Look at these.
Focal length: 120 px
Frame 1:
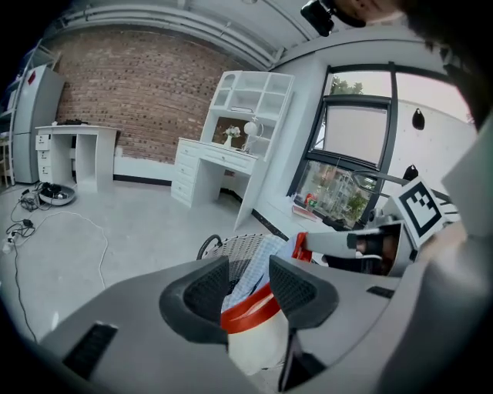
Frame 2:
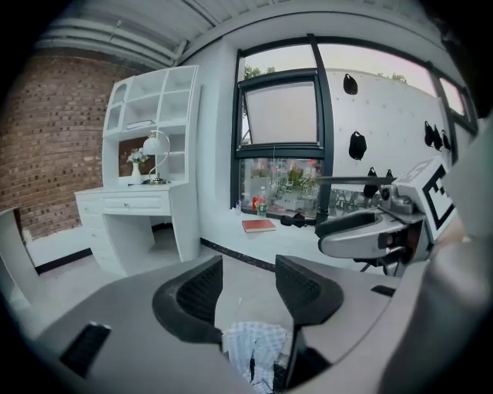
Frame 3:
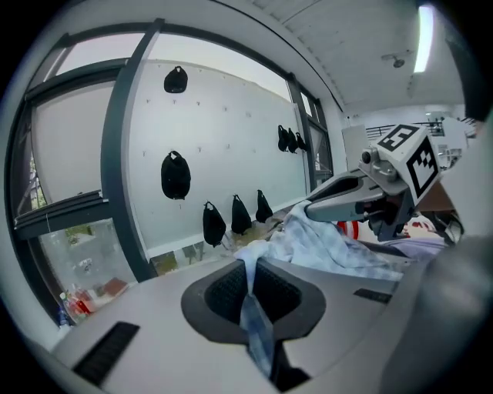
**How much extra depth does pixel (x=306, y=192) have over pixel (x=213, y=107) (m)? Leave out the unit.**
0.703

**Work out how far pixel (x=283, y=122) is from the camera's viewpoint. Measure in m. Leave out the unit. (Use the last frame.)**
1.054

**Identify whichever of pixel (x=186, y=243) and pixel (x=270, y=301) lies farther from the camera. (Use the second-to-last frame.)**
pixel (x=186, y=243)

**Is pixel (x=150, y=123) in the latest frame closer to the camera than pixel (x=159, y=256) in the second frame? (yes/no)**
yes

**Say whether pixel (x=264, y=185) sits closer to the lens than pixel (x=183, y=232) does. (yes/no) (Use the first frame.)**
no

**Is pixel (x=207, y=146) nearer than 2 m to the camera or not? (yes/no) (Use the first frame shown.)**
yes

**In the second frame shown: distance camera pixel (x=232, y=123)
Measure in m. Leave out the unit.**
1.126

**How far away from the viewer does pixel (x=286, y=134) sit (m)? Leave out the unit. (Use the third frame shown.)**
1.008

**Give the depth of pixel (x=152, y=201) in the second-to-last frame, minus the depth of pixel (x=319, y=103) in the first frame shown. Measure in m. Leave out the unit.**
-0.615

